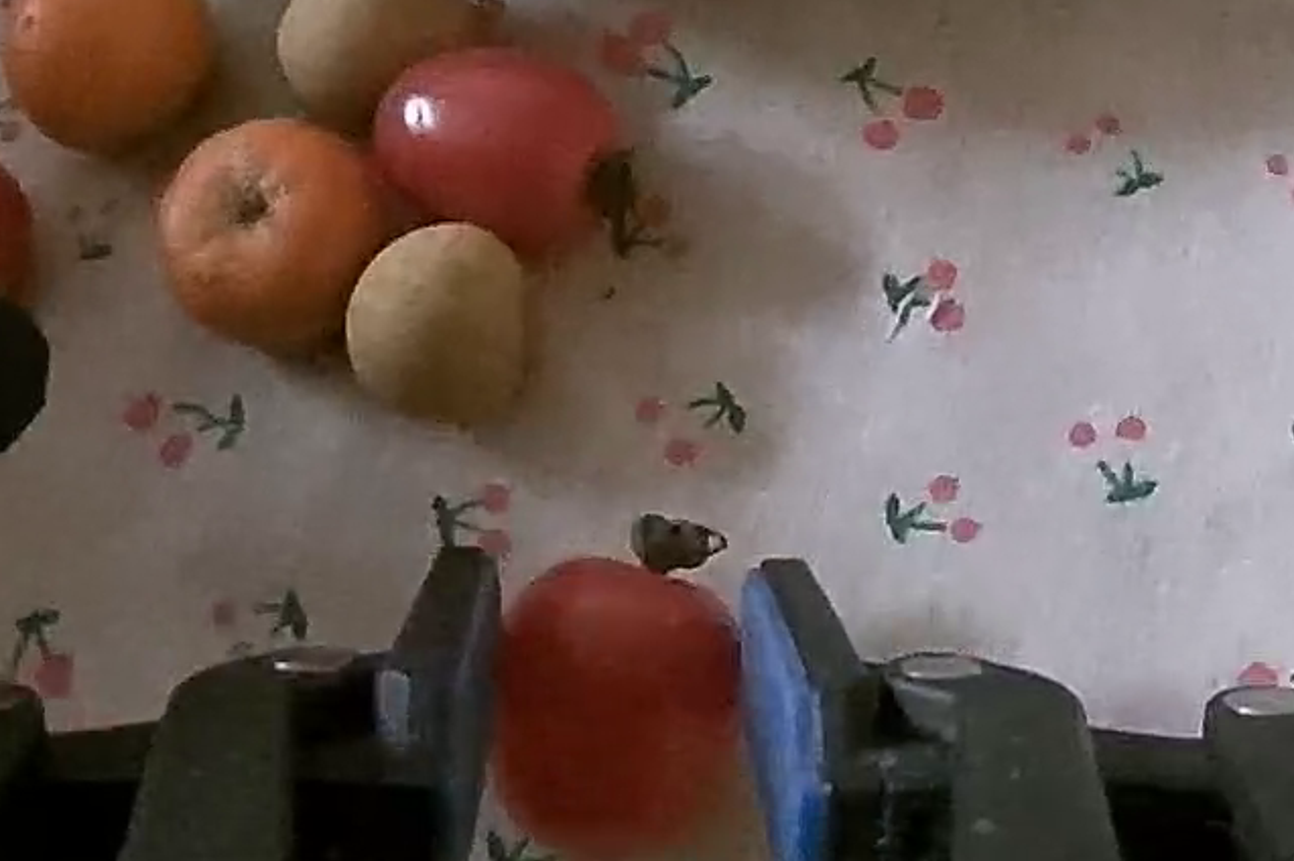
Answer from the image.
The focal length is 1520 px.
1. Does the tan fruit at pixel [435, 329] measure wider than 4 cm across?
no
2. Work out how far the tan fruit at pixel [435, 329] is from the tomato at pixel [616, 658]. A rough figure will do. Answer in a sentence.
It's about 7 cm.
